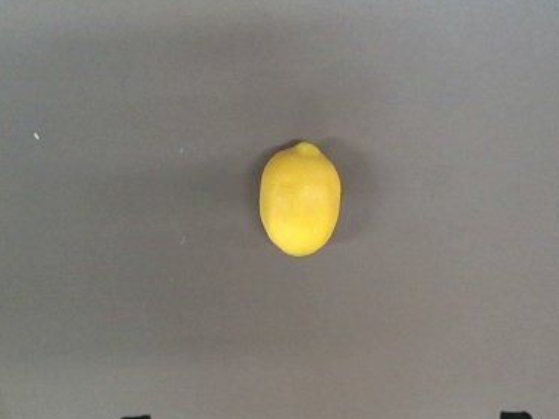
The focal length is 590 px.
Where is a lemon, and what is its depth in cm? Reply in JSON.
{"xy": [298, 181], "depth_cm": 44.5}
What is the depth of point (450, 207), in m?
0.502
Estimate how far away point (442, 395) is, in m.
0.568
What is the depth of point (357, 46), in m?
0.456
